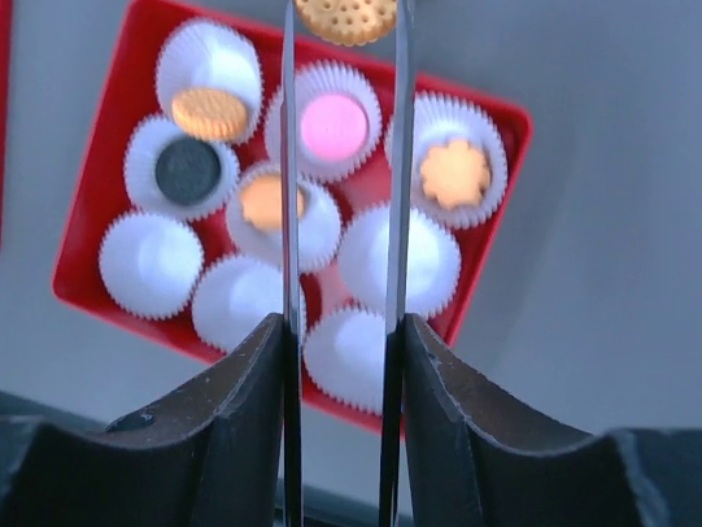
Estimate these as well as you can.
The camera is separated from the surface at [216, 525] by 6.6 cm.
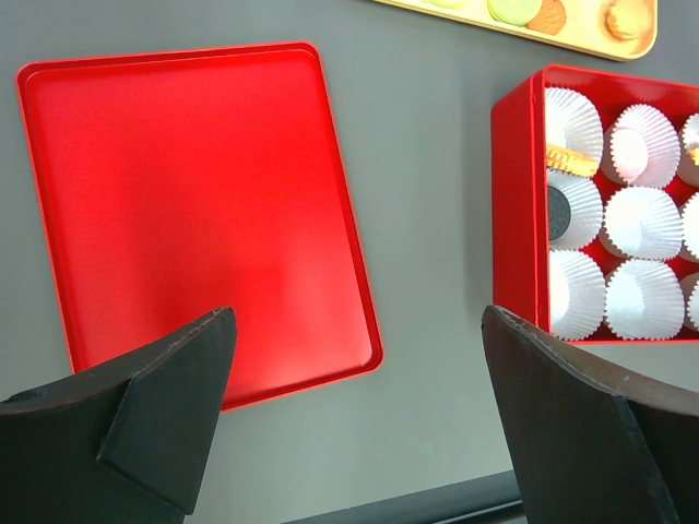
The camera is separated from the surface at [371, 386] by 31.6 cm.
